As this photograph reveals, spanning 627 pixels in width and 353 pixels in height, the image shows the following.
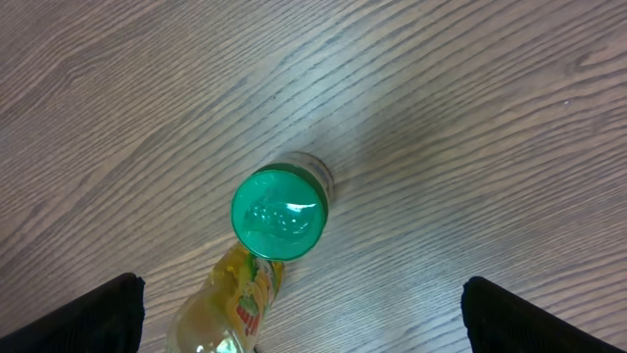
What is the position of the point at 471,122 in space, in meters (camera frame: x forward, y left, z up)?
(0.263, -0.134, 0.044)

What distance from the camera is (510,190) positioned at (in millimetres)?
270

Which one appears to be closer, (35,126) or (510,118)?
(510,118)

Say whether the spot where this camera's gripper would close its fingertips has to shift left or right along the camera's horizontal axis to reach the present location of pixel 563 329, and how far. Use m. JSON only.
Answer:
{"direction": "right", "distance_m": 0.051}

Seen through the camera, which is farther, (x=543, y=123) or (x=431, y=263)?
(x=431, y=263)

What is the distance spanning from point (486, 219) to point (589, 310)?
0.413ft

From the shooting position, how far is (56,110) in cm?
31.1

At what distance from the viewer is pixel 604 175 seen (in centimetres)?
25.8

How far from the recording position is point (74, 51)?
0.971 feet

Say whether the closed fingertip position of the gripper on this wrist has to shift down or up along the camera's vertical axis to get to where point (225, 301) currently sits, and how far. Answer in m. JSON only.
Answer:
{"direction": "down", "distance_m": 0.054}

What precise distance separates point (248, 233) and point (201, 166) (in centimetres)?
11.5

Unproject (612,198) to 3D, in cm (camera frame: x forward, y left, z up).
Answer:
(26.1, -25.0, -2.0)

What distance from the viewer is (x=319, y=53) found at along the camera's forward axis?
0.27 metres

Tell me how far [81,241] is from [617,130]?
0.51m

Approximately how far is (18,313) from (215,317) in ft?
1.09

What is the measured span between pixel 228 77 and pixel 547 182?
0.945ft

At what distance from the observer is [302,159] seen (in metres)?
0.28

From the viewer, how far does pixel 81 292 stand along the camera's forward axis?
0.35 m

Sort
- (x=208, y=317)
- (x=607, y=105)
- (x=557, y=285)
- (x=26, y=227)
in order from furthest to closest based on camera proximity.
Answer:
1. (x=26, y=227)
2. (x=557, y=285)
3. (x=607, y=105)
4. (x=208, y=317)

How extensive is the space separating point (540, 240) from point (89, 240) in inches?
17.40

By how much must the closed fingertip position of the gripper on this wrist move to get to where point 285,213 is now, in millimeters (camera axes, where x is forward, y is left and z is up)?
(116, 16, 9)

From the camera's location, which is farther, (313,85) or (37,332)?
(313,85)

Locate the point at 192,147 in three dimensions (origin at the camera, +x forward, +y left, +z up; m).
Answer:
(0.300, 0.112, 0.026)

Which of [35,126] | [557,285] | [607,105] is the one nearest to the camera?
[607,105]

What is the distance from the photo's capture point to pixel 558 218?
0.885 feet

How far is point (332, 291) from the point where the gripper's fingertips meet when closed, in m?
0.23

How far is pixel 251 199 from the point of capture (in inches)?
8.38
